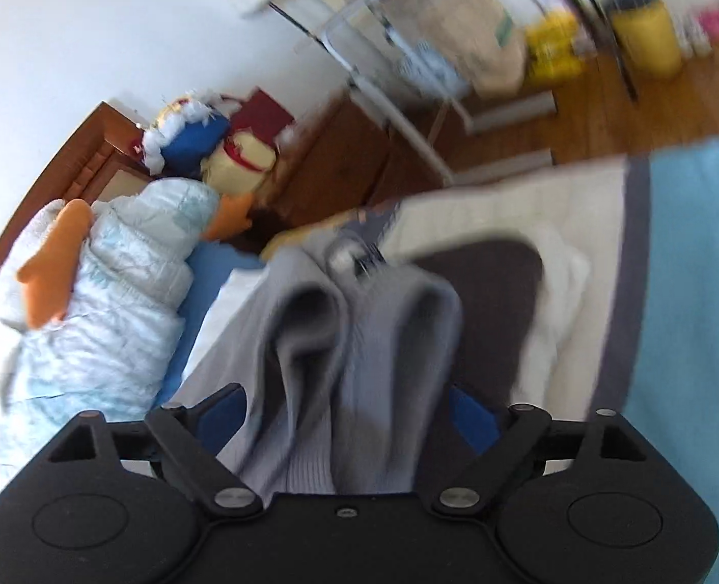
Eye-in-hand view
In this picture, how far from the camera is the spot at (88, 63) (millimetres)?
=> Roughly 759 mm.
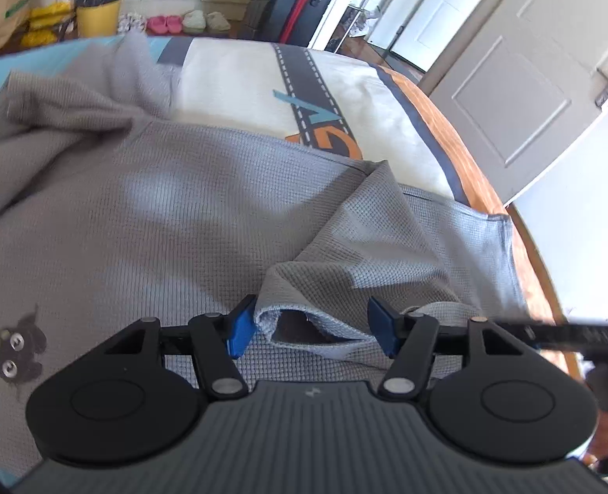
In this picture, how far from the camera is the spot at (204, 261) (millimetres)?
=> Roughly 181 mm.
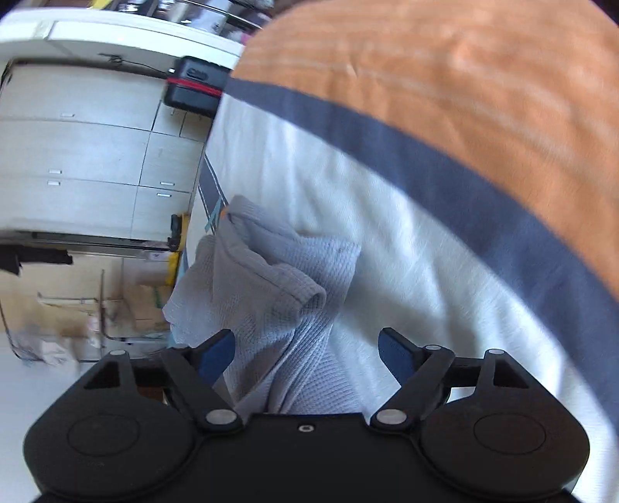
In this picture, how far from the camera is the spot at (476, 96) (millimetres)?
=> Roughly 106 mm.
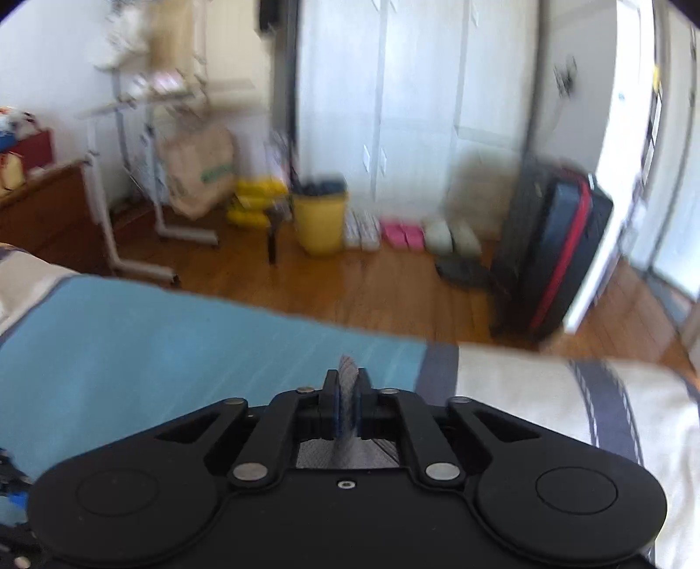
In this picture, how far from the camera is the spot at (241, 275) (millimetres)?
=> Roughly 1139 mm.
